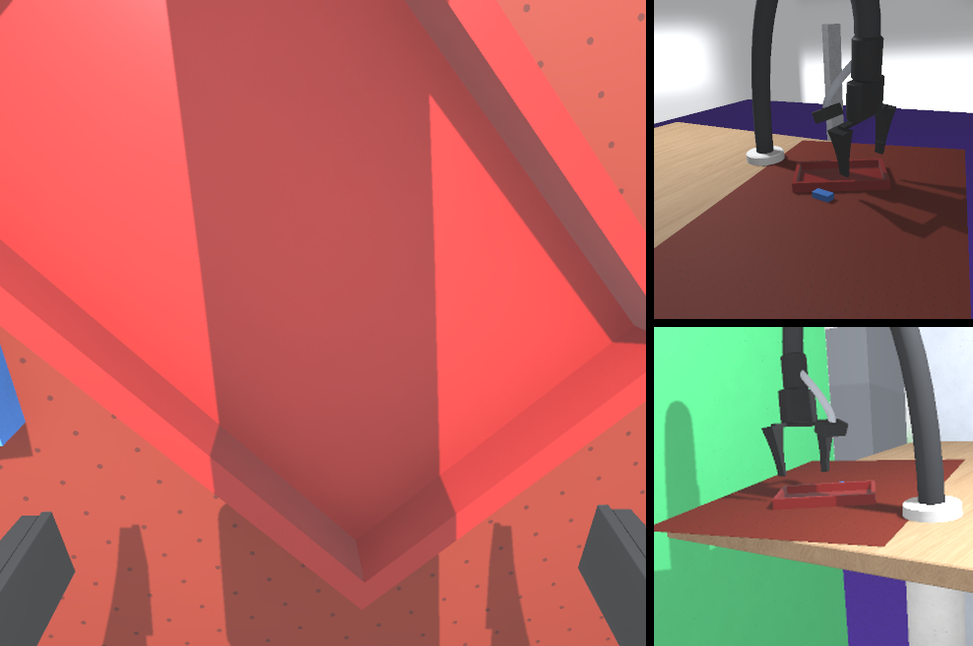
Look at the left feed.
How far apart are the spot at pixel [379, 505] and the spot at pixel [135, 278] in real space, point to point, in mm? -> Roughly 96 millimetres in a straight line.
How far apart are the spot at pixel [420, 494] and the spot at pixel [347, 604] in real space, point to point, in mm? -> Roughly 52 millimetres in a straight line.
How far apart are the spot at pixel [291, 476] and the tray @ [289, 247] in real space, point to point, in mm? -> Roughly 67 millimetres in a straight line.
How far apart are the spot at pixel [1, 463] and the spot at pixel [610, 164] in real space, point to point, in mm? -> Roughly 181 millimetres in a straight line.
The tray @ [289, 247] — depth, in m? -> I'd say 0.12 metres.
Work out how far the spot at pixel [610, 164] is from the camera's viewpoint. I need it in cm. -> Around 12 centimetres.
